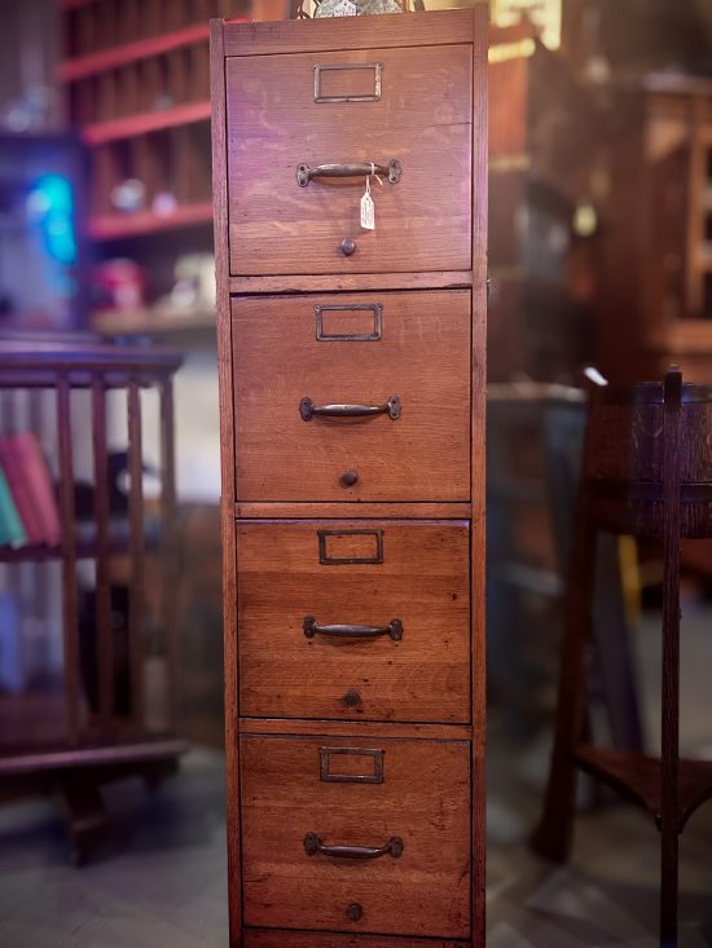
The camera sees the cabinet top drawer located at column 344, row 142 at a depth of 6.0 ft.
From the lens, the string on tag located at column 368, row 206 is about 5.9 ft away.
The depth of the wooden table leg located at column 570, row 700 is 7.3 ft.
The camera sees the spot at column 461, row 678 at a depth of 6.1 ft.
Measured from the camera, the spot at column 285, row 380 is 6.1 ft away.
